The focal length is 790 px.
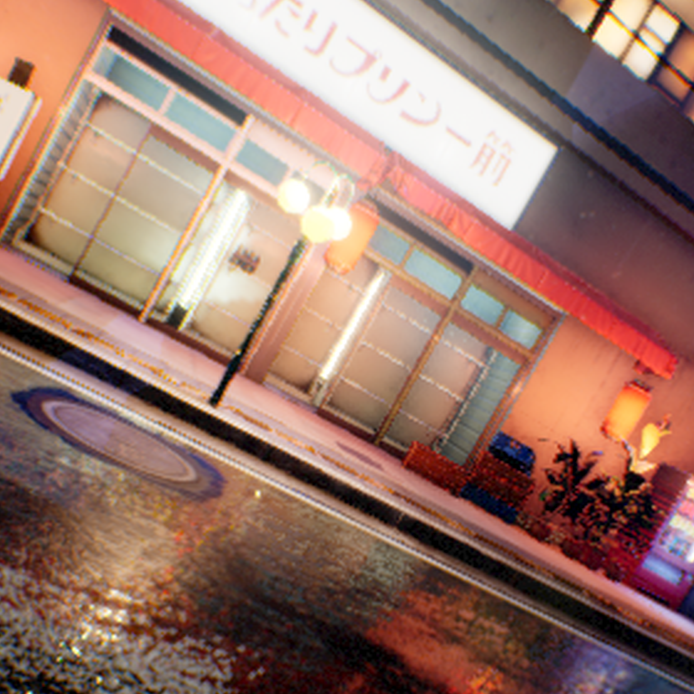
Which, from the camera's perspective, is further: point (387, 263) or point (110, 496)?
point (387, 263)

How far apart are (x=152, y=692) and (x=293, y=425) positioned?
22.3 feet

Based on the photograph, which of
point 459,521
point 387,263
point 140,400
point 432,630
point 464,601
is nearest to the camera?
point 432,630

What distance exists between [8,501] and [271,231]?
10.2 m

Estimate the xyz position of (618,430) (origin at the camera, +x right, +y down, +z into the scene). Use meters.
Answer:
(4.21, 1.32, 11.91)

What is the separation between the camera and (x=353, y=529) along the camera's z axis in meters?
6.38

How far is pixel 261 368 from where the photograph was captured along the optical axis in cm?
1164

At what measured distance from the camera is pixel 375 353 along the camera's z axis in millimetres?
13761

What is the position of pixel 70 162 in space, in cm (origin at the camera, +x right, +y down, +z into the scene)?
(-404, -262, 1259)

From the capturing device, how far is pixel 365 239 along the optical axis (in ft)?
35.8

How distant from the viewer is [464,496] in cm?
1154

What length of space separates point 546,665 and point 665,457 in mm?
8657

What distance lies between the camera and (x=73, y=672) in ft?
7.53

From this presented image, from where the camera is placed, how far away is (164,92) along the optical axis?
12.9m

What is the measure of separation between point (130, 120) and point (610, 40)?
761cm

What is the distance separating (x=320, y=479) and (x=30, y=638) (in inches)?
189

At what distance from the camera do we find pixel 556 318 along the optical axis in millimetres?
12449

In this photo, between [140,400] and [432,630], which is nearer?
[432,630]

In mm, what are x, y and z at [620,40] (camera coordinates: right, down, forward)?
(4440, -4811, 13180)

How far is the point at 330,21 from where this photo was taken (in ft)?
37.7

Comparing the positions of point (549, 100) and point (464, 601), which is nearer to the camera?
point (464, 601)

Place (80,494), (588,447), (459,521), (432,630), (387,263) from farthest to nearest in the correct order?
(588,447)
(387,263)
(459,521)
(432,630)
(80,494)

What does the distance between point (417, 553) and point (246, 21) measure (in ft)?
25.5
